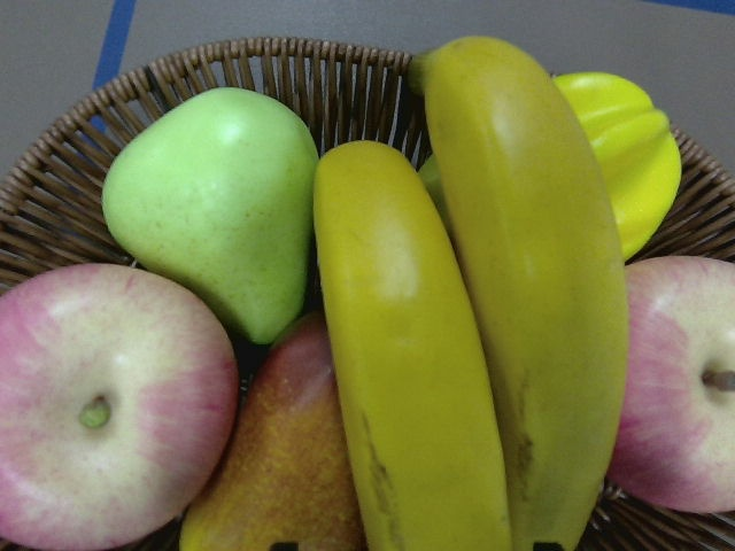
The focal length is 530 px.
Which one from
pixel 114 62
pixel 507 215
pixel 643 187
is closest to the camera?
pixel 507 215

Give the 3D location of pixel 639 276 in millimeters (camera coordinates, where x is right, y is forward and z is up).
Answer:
(85, 166, -1)

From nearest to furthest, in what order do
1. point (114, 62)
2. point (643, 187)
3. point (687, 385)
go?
point (687, 385)
point (643, 187)
point (114, 62)

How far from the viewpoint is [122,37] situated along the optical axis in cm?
25.0

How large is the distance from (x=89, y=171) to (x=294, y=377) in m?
0.120

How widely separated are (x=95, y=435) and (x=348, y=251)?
3.22 inches

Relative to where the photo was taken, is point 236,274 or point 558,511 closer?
point 558,511

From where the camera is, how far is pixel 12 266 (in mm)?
192

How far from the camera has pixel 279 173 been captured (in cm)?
16.7

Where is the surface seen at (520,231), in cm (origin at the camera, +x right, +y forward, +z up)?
(3.6, 12.6, 1.0)

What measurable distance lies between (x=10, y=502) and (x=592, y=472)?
14.7cm

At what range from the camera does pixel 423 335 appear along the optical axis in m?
0.124

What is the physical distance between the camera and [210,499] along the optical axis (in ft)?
0.501

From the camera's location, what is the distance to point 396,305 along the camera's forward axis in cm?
12.5

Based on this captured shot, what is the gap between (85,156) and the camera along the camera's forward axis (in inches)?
8.03

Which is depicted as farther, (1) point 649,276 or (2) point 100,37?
(2) point 100,37

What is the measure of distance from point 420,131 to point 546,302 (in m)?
0.121

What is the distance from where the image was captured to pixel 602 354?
0.426ft

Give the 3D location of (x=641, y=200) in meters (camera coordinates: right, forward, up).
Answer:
(0.090, 0.174, 0.024)

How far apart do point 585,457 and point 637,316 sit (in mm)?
47

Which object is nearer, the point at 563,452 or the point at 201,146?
the point at 563,452

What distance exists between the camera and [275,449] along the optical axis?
0.151 m

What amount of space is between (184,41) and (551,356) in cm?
22.3
